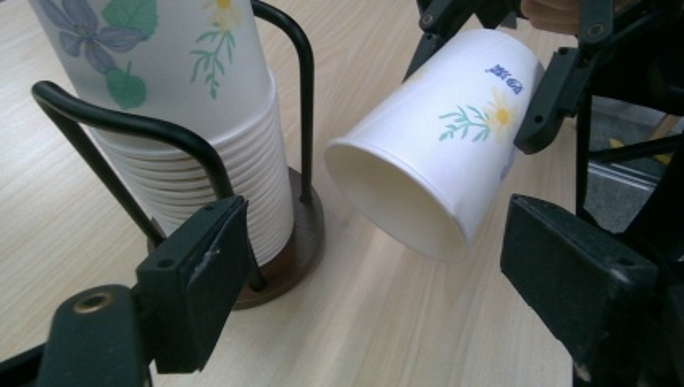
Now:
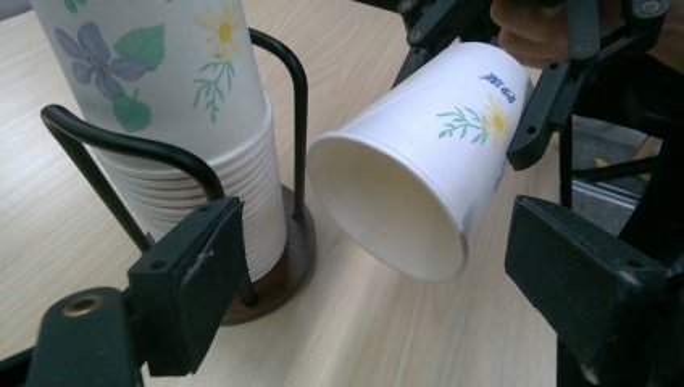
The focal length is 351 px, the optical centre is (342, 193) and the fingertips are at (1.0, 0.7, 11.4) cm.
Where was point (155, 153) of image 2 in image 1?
[153, 132]
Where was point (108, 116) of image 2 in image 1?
[102, 92]
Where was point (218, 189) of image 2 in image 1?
[221, 170]
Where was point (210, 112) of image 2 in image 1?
[210, 86]
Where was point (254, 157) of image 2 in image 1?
[258, 135]
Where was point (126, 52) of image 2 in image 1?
[116, 19]
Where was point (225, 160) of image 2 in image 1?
[227, 139]
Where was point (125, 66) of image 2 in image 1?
[115, 36]
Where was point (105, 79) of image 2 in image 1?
[95, 51]
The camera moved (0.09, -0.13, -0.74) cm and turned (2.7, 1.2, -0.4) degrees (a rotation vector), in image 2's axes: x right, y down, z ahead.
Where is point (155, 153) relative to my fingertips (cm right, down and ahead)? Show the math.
In image 1: (153, 132)
Lens distortion: small
Without the rotation = (153, 132) rotated by (-2.7, -1.2, 0.4) degrees = (145, 147)
Parallax in x = 145 - 155 = -10 px
Pixels from centre = 145 - 342 = -197 px
Depth = (focal length * move right - pixels from centre * move ahead) / parallax = (351 * 0.09 - (-197) * (-0.74)) / (-10) = (31.59 - 145.78) / (-10) = -114.19 / (-10) = 11.4 cm
Right of the camera = (x - centre x) * depth / focal length = (155 - 342) * 11.4 / 351 = -6.1 cm
Down from the camera = (y - centre y) * depth / focal length = (153 - 193) * 11.4 / 351 = -1.3 cm
From the fingertips = (right, down, depth) - fingertips = (-6.1, -1.3, 11.4) - (1.0, 0.7, 11.4) = (-7.1, -2.0, 0.0) cm
Between the fingers? no
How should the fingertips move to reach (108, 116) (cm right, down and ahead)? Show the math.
In image 1: (102, 92)
Lens distortion: small
Without the rotation = (102, 92) rotated by (-2.7, -1.2, 0.4) degrees = (95, 107)
Parallax in x = 95 - 108 = -13 px
Pixels from centre = 95 - 342 = -247 px
Depth = (focal length * move right - pixels from centre * move ahead) / parallax = (351 * 0.09 - (-247) * (-0.74)) / (-13) = (31.59 - 182.78) / (-13) = -151.19 / (-13) = 11.6 cm
Right of the camera = (x - centre x) * depth / focal length = (108 - 342) * 11.6 / 351 = -7.7 cm
Down from the camera = (y - centre y) * depth / focal length = (116 - 193) * 11.6 / 351 = -2.5 cm
From the fingertips = (right, down, depth) - fingertips = (-7.7, -2.5, 11.6) - (1.0, 0.7, 11.4) = (-8.7, -3.2, 0.2) cm
Between the fingers? no
